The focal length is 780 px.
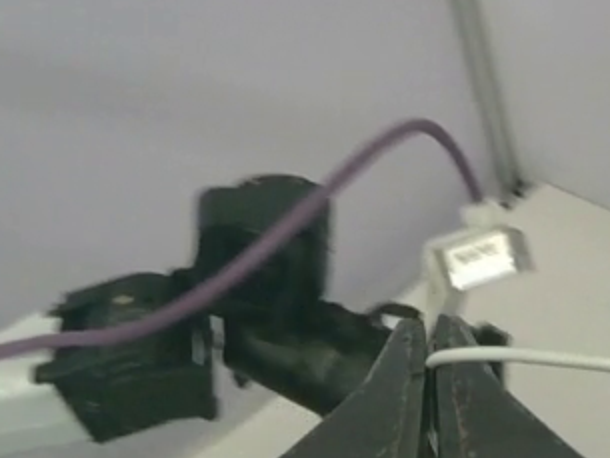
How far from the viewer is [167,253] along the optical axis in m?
0.901

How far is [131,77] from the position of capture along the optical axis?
2.643 feet

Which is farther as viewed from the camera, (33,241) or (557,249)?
(557,249)

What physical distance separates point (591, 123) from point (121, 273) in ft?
1.899

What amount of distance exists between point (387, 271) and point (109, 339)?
27.83 inches

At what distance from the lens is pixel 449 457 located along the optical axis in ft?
0.265

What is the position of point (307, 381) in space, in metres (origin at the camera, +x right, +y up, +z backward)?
(0.002, -0.079, -0.412)

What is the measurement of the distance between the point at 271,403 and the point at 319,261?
602 millimetres

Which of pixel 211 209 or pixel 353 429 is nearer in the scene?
pixel 353 429

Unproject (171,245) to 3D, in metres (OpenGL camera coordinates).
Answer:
(-0.144, -0.018, -0.900)

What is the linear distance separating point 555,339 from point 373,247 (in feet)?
0.938

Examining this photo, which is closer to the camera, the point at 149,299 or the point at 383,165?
the point at 149,299

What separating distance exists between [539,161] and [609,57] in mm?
257

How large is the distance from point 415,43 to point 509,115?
0.643 feet

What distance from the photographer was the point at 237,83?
0.864 metres

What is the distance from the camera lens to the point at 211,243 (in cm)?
39.8

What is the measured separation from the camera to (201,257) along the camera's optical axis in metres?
0.404

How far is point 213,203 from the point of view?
40.2 cm

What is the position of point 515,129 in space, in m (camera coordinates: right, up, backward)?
(0.298, 0.143, -1.080)

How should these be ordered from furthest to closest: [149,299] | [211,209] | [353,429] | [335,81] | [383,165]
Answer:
[383,165], [335,81], [149,299], [211,209], [353,429]

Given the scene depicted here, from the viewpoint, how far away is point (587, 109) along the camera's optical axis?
92.0cm

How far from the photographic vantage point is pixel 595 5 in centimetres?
81.0

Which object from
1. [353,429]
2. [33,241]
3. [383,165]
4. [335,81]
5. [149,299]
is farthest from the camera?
[383,165]
